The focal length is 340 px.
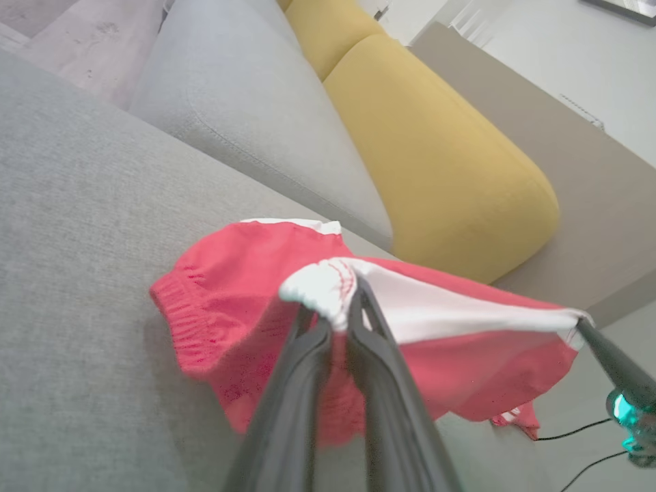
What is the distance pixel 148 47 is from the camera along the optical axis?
1.30 m

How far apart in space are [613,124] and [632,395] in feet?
4.15

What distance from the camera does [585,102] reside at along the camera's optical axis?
121.9cm

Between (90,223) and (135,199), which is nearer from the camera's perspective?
(90,223)

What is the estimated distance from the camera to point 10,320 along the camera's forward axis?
148 millimetres

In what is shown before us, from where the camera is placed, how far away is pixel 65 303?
0.17 m

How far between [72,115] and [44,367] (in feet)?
0.68

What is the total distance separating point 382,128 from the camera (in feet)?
3.67

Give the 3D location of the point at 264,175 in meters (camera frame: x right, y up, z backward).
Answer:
(-0.107, 0.118, -0.578)

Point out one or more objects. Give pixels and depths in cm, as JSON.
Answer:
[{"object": "mustard-yellow back cushion", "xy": [434, 156], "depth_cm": 90.8}]

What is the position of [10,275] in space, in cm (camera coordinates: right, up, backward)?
(-15.3, -1.4, -16.0)

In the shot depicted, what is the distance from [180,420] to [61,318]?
78 mm

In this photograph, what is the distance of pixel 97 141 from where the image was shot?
0.26m

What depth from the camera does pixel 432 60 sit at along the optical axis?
1.54m

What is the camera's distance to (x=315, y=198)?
0.65 metres

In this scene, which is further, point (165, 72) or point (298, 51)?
point (298, 51)

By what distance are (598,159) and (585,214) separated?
16.3 cm

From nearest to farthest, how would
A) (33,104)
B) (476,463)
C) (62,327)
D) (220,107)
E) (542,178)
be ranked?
(62,327) < (33,104) < (476,463) < (220,107) < (542,178)
